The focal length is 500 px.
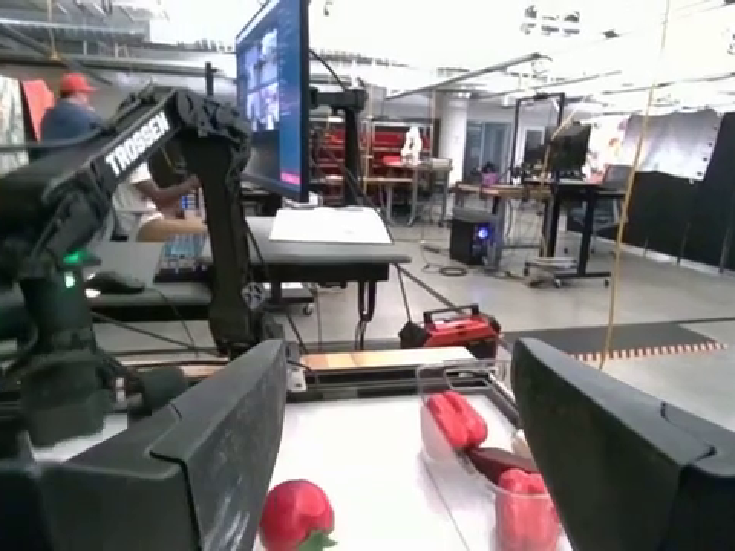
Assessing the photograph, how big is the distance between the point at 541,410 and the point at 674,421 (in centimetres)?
2.7

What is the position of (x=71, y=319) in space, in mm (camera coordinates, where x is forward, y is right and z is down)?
(372, -228, 34)

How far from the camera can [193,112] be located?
0.523 m

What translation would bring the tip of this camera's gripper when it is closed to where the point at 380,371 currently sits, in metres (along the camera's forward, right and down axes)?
(0.739, 0.014, 0.144)

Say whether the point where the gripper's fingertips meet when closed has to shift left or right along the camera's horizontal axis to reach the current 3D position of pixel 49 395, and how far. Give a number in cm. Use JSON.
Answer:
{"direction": "left", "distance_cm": 24.2}

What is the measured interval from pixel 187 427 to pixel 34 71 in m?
6.257

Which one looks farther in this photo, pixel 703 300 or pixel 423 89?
pixel 423 89

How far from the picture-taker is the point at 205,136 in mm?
574

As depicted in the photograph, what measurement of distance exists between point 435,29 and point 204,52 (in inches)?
98.88

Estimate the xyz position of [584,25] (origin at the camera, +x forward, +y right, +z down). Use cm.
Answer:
(539.5, 233.5, -270.3)

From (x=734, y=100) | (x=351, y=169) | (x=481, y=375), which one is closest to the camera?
(x=481, y=375)

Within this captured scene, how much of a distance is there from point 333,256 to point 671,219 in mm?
6163

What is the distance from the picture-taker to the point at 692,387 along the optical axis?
9.745ft

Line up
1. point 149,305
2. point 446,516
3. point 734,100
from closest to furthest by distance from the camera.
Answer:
point 446,516 → point 149,305 → point 734,100

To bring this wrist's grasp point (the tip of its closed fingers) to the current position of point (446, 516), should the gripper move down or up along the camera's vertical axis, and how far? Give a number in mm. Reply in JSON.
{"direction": "down", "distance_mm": 236}

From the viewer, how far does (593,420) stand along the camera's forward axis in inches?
3.03

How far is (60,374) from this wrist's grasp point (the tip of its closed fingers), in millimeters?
343

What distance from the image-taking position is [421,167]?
5705mm

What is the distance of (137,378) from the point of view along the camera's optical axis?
432 millimetres

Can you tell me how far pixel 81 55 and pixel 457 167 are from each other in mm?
4213

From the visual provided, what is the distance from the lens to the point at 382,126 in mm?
5736

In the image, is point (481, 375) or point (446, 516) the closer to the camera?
point (446, 516)

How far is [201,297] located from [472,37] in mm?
5333

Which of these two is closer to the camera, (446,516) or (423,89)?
(446,516)

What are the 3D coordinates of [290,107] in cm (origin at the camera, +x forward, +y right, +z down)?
(109.3, -17.2, -37.1)

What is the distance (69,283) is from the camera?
370mm

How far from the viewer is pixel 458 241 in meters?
5.552
